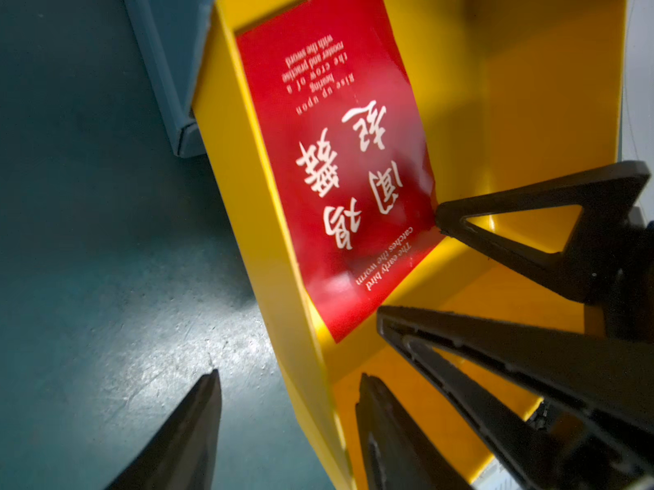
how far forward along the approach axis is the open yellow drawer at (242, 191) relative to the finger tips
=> about 1.8 centimetres
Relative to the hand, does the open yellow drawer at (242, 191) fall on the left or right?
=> left
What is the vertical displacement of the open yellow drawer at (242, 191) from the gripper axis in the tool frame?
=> up 6.2 centimetres
